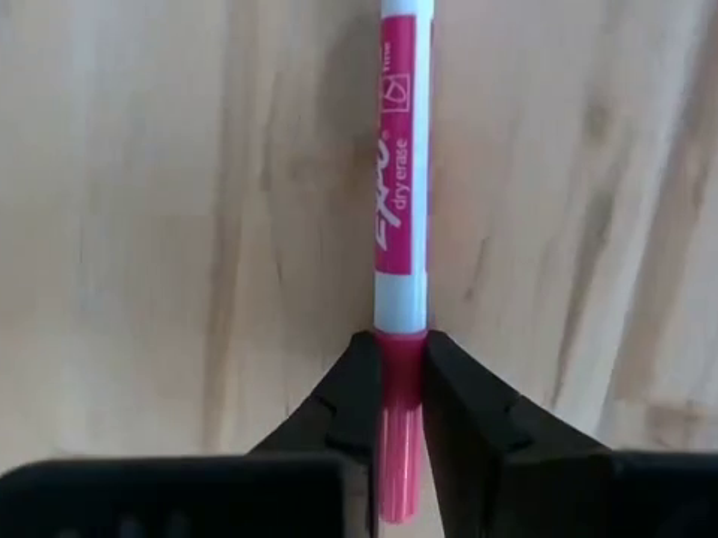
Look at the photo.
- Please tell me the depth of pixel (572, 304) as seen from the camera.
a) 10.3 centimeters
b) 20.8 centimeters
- a) 10.3 centimeters
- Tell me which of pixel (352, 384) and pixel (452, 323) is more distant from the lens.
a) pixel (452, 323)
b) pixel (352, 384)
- a) pixel (452, 323)
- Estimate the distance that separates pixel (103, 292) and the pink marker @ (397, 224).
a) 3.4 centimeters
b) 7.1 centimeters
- b) 7.1 centimeters
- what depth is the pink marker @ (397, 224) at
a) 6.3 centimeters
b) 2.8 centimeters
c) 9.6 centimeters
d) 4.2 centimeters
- c) 9.6 centimeters
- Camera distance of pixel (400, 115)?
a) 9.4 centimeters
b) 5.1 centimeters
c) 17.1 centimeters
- a) 9.4 centimeters
